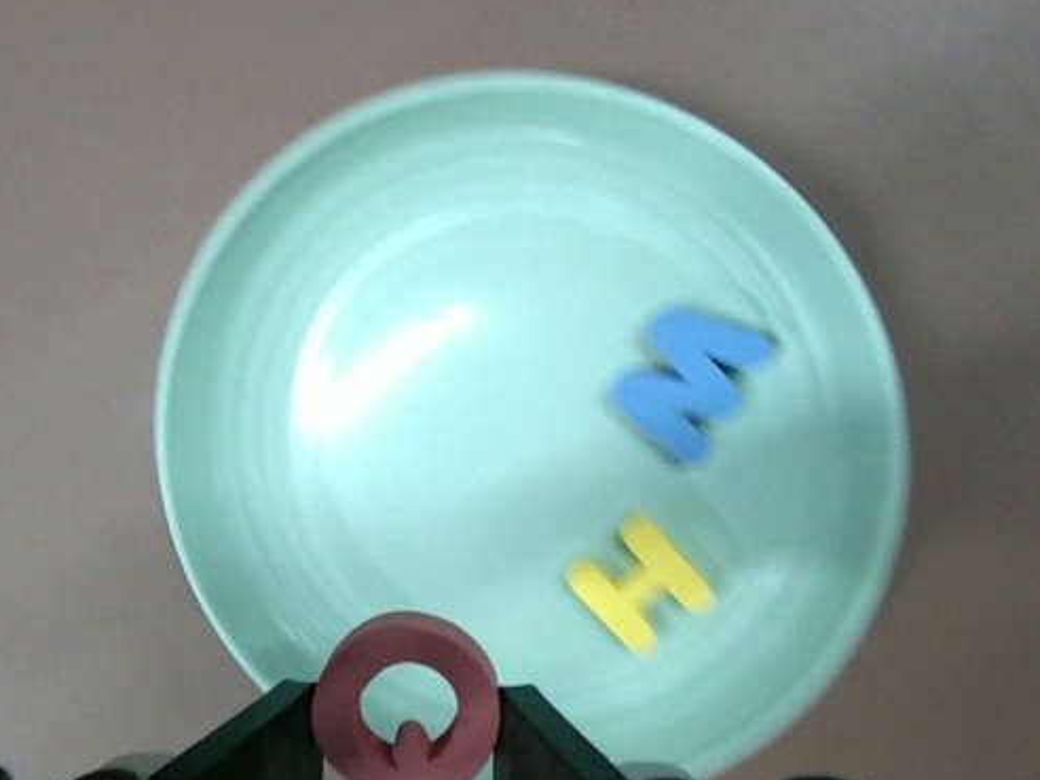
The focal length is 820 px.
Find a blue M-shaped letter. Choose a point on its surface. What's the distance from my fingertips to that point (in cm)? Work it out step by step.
Where the fingertips would meet: at (409, 735), depth ~ 16.4 cm
Blue M-shaped letter: at (704, 347), depth ~ 21.4 cm
Forward = object depth - fingertip depth = 21.4 - 16.4 = 5.0 cm
Right of the fingertips ~ 7.4 cm
Down from the fingertips ~ -8.3 cm
Distance = sqrt(forward**2 + right**2 + down**2) = sqrt(5.0**2 + 7.4**2 + (-8.3)**2) = 12.2 cm
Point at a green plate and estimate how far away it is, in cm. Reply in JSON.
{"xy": [415, 311], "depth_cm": 23.7}
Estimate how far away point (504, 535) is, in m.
0.245
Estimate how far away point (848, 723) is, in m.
0.239
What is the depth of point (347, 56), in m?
0.232
